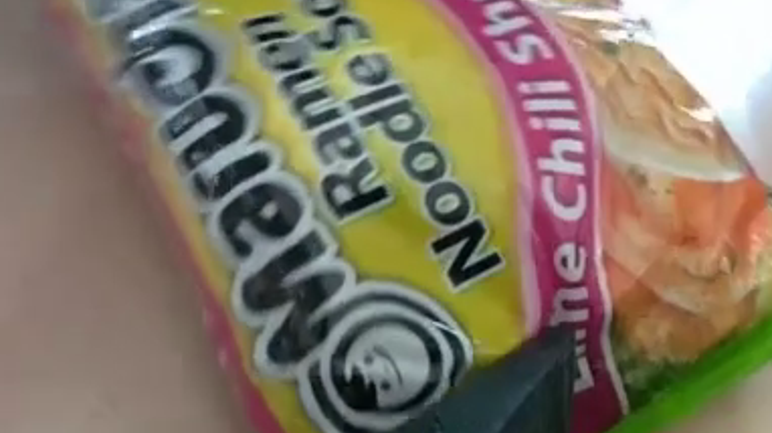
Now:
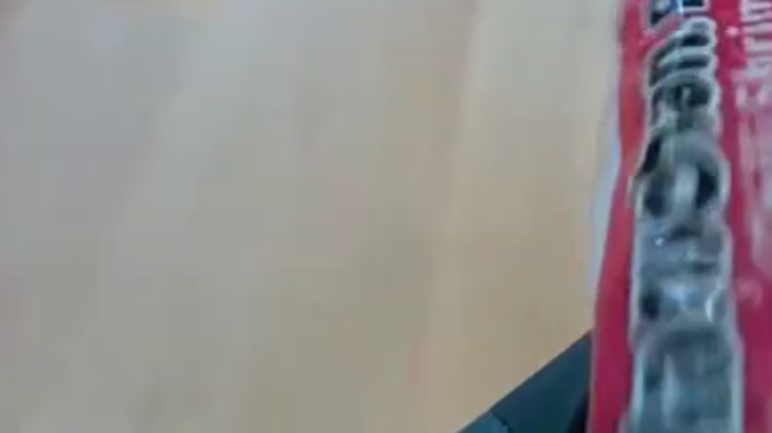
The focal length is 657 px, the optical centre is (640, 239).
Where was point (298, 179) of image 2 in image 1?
out of view
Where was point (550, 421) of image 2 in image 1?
on the gripper
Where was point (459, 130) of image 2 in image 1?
out of view
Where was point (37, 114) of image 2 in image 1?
out of view
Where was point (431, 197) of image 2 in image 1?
out of view
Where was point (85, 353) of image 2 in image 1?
out of view
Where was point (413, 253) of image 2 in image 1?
out of view
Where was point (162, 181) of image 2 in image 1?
out of view
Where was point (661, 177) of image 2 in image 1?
moved
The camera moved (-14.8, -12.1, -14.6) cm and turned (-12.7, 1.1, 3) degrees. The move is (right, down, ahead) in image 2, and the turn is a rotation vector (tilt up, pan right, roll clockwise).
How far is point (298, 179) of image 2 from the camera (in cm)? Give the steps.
Same point in image 1: out of view, so can't triangulate
Depth: about 22.0 cm
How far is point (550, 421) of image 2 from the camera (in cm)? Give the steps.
Same point in image 1: it moves with the camera, so can't triangulate
Depth: about 7.2 cm
